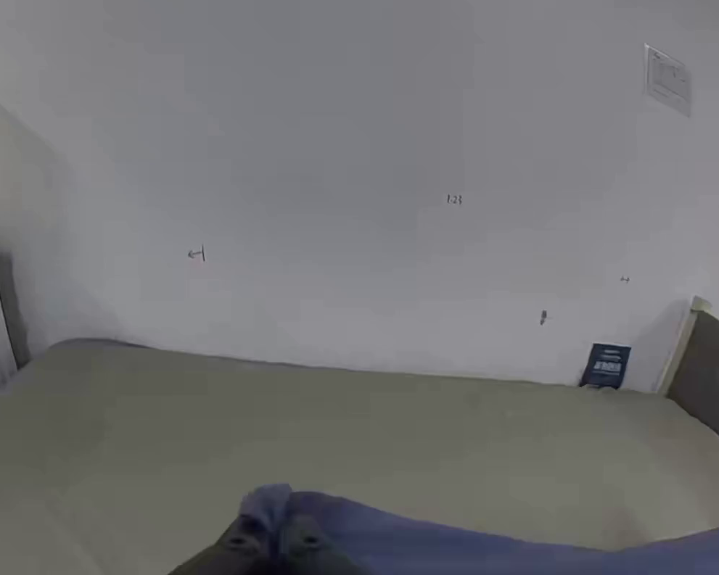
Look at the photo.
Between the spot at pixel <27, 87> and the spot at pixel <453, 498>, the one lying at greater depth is the spot at pixel <27, 87>.
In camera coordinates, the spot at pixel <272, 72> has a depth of 89.1 centimeters.
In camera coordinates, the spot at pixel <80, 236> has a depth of 95.5 centimeters.
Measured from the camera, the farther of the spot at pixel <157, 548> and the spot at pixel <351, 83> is the spot at pixel <351, 83>.
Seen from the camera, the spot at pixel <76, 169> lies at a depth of 90.0 centimeters.
